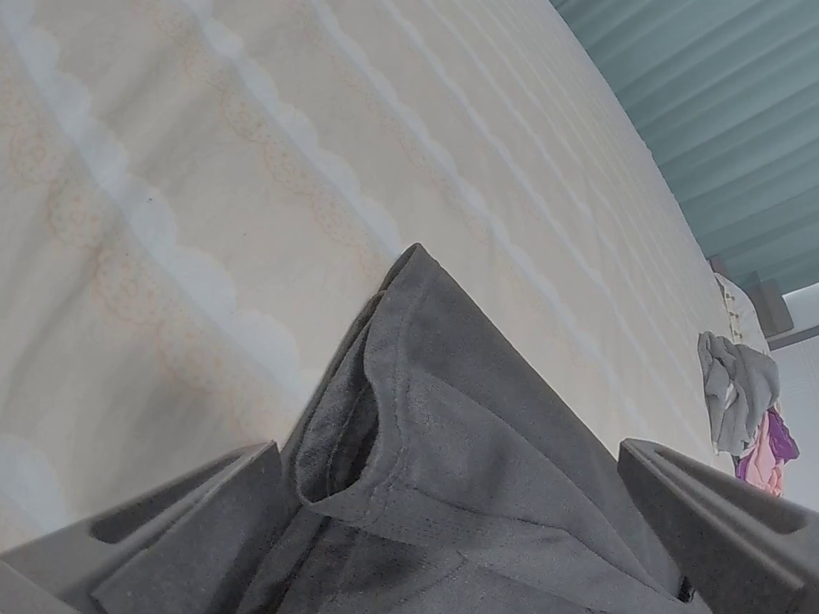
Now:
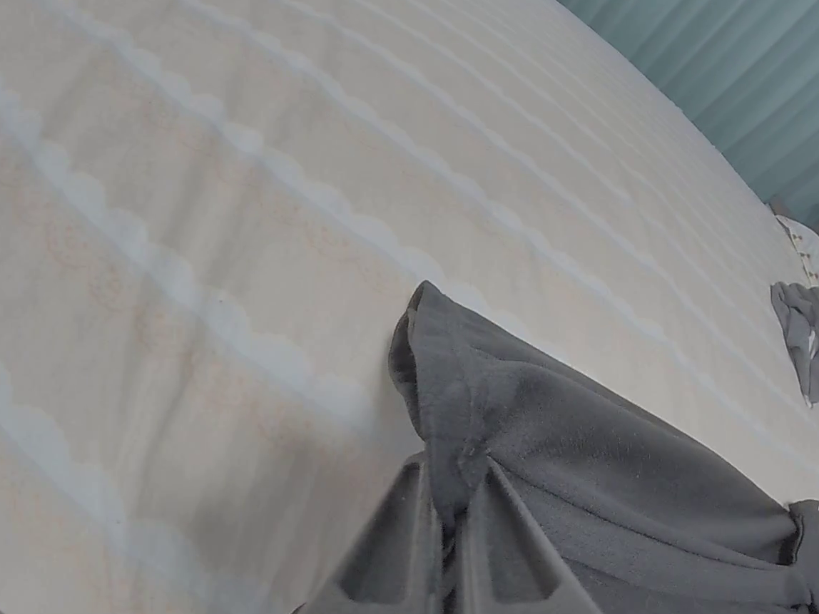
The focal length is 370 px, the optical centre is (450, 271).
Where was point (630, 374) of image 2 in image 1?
[563, 383]
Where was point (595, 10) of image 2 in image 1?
[595, 38]
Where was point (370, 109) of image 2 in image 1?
[361, 52]
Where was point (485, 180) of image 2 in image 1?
[459, 156]
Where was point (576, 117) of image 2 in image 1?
[556, 126]
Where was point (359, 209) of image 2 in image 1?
[326, 144]
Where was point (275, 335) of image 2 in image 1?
[201, 251]
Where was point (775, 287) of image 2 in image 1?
[704, 335]
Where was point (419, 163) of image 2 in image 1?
[398, 119]
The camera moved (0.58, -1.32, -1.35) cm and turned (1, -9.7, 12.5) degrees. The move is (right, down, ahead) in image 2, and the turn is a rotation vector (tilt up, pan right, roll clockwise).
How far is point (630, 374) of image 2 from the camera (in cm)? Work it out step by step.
Match in image 1: (563, 383)
Lens distortion: too large to triangulate
Depth by eye: about 22.0 cm
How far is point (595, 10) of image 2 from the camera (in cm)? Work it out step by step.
Match in image 1: (595, 38)
Lens distortion: too large to triangulate
Depth by eye: about 118.4 cm
